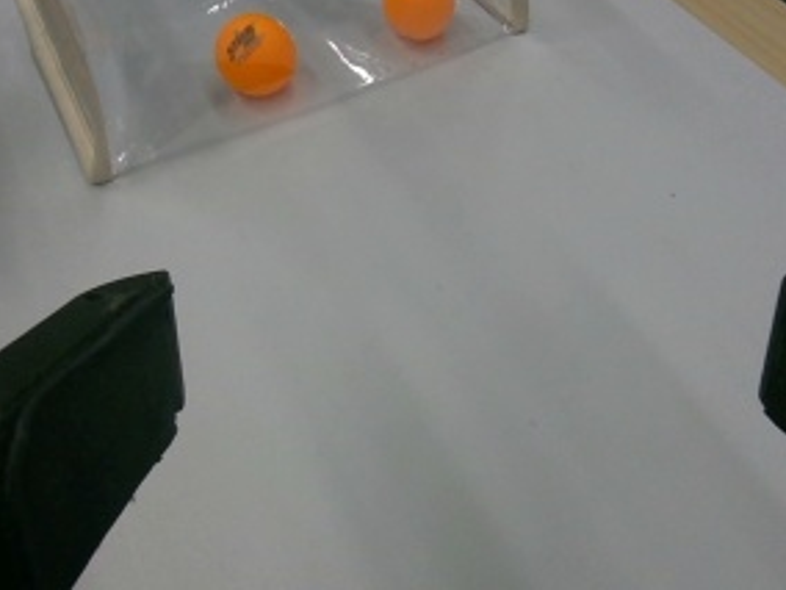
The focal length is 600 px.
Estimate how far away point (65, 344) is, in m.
0.065
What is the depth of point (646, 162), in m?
0.298
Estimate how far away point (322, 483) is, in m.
0.210
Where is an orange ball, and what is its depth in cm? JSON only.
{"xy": [256, 42], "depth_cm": 28.5}
